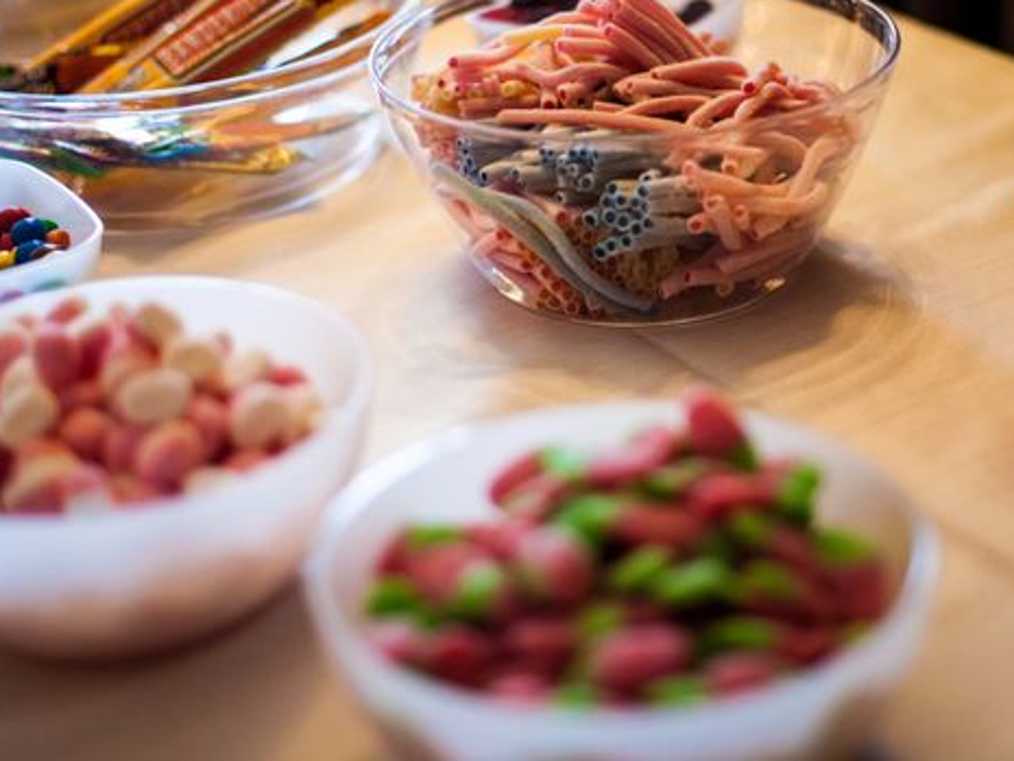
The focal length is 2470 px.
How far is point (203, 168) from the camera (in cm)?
102.4
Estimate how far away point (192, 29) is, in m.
1.05
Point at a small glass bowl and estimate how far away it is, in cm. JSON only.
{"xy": [164, 125], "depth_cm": 101.0}
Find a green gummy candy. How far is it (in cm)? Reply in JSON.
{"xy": [740, 633], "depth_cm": 68.1}
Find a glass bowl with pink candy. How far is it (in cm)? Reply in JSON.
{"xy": [642, 131], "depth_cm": 90.2}
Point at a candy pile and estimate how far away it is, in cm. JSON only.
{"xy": [633, 576], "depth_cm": 69.1}
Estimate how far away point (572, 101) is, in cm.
92.4
